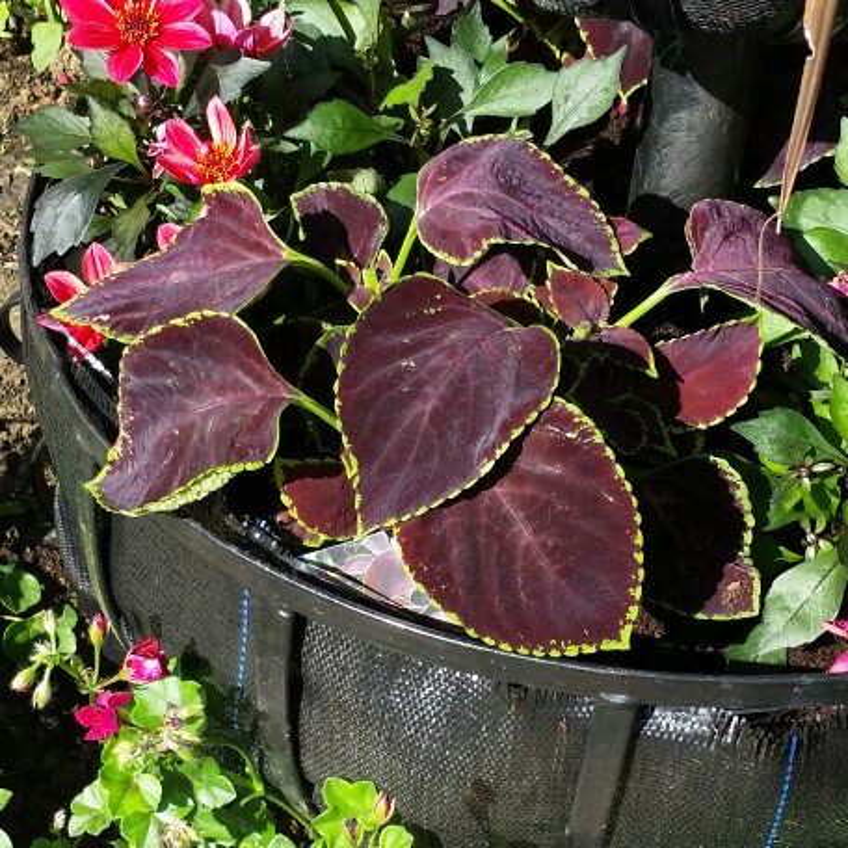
So how far is the blue twine at 242,657 from the green stem at 257,780?
[1] 0.946 metres [2] 0.101 metres [3] 0.212 metres [4] 0.448 metres
[2]
Jaw opening for the green leaf at 343,129?
[1] 0.006 metres [2] 0.027 metres [3] 0.013 metres [4] 0.056 metres
[2]
To grasp the dark purple leaf at 434,395, what opening width is needed?
[1] 0.279 metres [2] 0.083 metres [3] 0.152 metres
[2]
The green leaf at 343,129, length end to end?
[1] 0.031 metres [2] 0.052 metres
[2]
